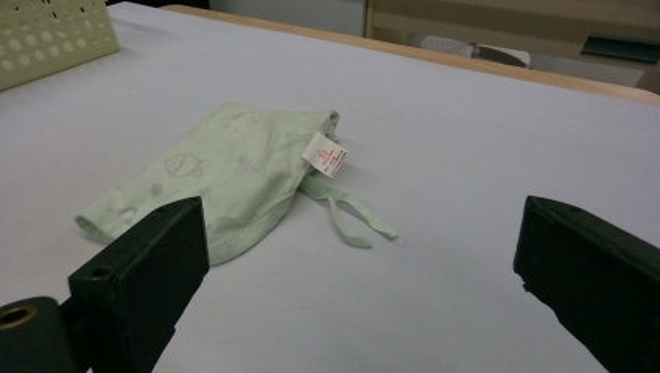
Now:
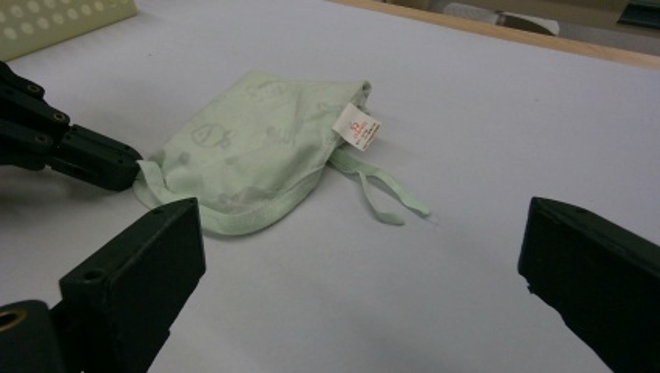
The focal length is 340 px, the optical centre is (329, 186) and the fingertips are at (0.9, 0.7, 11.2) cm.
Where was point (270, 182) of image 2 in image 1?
[242, 211]
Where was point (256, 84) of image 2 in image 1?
[230, 115]
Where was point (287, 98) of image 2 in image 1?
[259, 128]
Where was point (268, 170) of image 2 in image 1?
[240, 198]
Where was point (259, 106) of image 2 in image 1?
[232, 136]
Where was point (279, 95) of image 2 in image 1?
[252, 125]
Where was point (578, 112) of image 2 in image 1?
[539, 136]
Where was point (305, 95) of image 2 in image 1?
[277, 125]
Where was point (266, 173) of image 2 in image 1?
[238, 201]
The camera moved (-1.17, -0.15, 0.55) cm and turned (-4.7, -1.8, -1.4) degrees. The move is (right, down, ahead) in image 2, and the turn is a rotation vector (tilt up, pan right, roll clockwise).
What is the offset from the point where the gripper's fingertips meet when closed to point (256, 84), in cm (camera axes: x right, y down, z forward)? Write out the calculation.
Same point in image 1: (230, 115)
Lens distortion: small
Corrected for the turn = (230, 115) rotated by (4.7, 1.8, 1.4) degrees = (242, 84)
Disparity in x = 242 − 256 = -14 px
Pixels from centre = 242 − 329 = -87 px
Depth = (focal length × move right − pixels from centre × move ahead) ÷ disparity = (340 × (-1.17) − (-87) × 0.55) ÷ (-14) = (-397.8 − (-47.85)) ÷ (-14) = -349.95 ÷ (-14) = 25.0 cm
Right of the camera = (x − centre x) × depth ÷ focal length = (256 − 329) × 25.0 ÷ 340 = -5.4 cm
Down from the camera = (y − centre y) × depth ÷ focal length = (84 − 186) × 25.0 ÷ 340 = -7.5 cm
From the fingertips = (right, down, depth) − fingertips = (-5.4, -7.5, 25.0) − (0.9, 0.7, 11.2) = (-6.3, -8.2, 13.8) cm
Between the fingers? no
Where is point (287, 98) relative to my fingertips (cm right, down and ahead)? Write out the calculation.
Same point in image 1: (259, 128)
Lens distortion: small
Corrected for the turn = (259, 128) rotated by (4.7, 1.8, 1.4) degrees = (271, 98)
Disparity in x = 271 − 287 = -16 px
Pixels from centre = 271 − 329 = -58 px
Depth = (focal length × move right − pixels from centre × move ahead) ÷ disparity = (340 × (-1.17) − (-58) × 0.55) ÷ (-16) = (-397.8 − (-31.9)) ÷ (-16) = -365.9 ÷ (-16) = 22.9 cm
Right of the camera = (x − centre x) × depth ÷ focal length = (287 − 329) × 22.9 ÷ 340 = -2.8 cm
Down from the camera = (y − centre y) × depth ÷ focal length = (98 − 186) × 22.9 ÷ 340 = -5.9 cm
From the fingertips = (right, down, depth) − fingertips = (-2.8, -5.9, 22.9) − (0.9, 0.7, 11.2) = (-3.7, -6.6, 11.7) cm
Between the fingers? no
